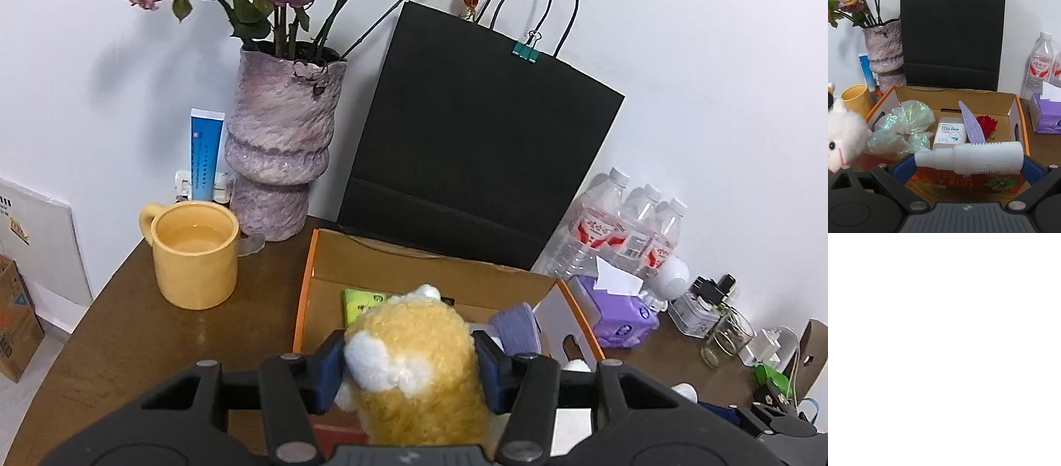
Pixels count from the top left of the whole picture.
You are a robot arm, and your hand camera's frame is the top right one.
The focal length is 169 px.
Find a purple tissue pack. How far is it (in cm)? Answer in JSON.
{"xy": [1056, 116], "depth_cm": 35.8}
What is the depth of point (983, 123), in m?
0.372
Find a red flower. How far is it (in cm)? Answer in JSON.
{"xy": [987, 123], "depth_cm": 37.4}
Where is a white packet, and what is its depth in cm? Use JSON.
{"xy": [950, 134], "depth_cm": 33.1}
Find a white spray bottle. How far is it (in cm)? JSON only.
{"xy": [975, 156], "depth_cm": 12.4}
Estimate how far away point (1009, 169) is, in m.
0.123
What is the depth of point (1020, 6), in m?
0.362
